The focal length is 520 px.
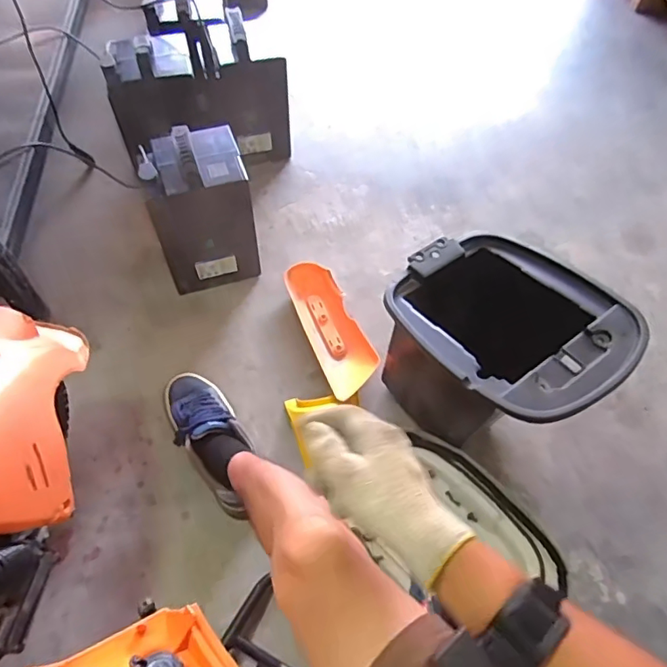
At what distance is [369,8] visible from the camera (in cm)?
189.5

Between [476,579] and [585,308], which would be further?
[585,308]

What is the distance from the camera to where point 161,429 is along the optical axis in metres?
0.907

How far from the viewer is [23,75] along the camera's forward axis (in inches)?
46.78

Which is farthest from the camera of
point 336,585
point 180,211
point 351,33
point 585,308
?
point 351,33

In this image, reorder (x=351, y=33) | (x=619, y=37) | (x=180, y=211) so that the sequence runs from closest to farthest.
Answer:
(x=180, y=211) < (x=619, y=37) < (x=351, y=33)

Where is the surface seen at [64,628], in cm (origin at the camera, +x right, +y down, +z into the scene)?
(-38.1, 41.8, 73.6)

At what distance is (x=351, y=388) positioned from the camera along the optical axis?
892 millimetres

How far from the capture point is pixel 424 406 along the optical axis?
2.786 ft

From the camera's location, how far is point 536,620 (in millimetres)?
329

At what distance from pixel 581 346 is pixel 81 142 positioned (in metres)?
1.196

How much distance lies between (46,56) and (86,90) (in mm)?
101

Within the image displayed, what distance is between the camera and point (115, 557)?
805 mm

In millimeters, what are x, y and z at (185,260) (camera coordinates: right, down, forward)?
(-284, -140, 995)

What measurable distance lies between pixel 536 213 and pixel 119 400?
0.994m

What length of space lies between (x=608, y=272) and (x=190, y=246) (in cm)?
90.3

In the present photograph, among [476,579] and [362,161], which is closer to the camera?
[476,579]

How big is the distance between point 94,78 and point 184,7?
0.292 metres

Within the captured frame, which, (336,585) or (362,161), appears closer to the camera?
(336,585)

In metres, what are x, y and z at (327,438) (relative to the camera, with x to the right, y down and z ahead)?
(-0.005, 0.086, 0.425)

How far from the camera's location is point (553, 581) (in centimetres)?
72.9

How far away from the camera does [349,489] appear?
398mm

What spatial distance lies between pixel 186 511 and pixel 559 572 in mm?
566
